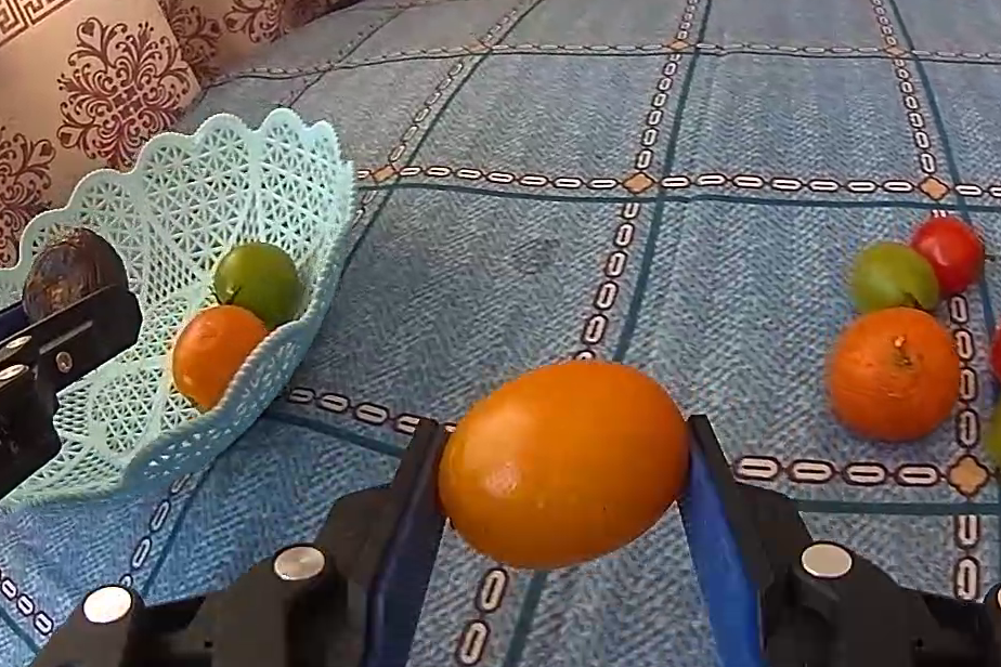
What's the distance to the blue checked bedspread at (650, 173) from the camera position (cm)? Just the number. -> 28.4
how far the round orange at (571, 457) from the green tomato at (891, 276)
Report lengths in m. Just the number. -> 0.137
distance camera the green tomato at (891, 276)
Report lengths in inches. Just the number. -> 7.5
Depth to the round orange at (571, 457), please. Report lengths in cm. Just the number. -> 9.9
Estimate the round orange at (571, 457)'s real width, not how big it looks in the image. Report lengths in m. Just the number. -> 0.041
